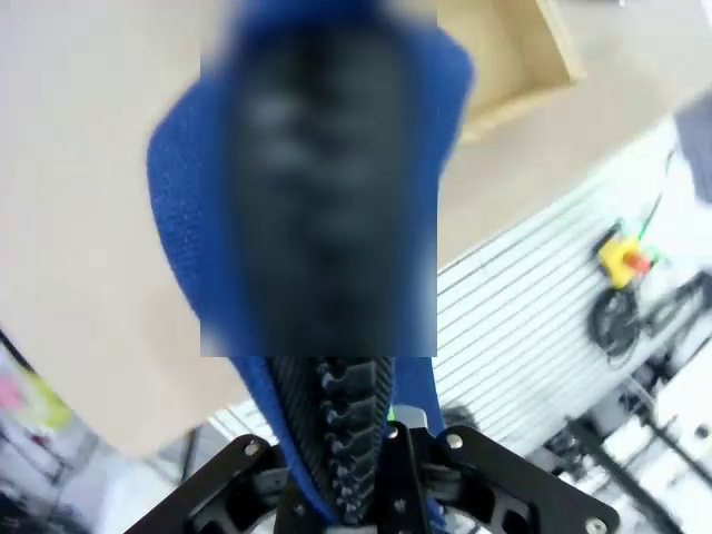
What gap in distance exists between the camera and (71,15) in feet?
0.928

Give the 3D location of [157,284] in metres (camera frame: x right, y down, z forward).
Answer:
(-0.217, 0.012, 0.403)

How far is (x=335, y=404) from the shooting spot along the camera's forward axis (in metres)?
0.070

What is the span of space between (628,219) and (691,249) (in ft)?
0.470

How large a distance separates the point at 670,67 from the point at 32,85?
848 mm

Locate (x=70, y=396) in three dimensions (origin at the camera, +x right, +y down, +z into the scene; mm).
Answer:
(-383, 166, 427)

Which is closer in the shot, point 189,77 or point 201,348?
point 189,77

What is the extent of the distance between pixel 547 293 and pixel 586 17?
464 mm

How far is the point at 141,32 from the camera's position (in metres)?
0.312

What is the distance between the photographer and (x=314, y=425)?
7.2 cm

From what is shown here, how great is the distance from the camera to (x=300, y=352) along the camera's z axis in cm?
6.6

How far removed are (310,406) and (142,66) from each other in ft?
1.309

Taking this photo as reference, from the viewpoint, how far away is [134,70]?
324mm

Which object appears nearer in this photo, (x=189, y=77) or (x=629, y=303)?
(x=189, y=77)

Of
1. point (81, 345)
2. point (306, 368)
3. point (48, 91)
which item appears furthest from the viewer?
point (81, 345)

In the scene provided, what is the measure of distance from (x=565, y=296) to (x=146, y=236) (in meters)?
0.681

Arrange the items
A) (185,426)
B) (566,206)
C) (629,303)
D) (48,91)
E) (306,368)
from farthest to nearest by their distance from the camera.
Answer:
(629,303)
(566,206)
(185,426)
(48,91)
(306,368)

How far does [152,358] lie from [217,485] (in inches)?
15.90

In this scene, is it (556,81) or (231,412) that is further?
(231,412)

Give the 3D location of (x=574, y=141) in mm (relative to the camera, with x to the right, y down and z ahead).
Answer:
(273, -164, 437)

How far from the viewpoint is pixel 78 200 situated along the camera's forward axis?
35.5 centimetres

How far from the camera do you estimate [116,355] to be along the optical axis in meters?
0.421

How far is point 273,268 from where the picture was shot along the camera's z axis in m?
0.062
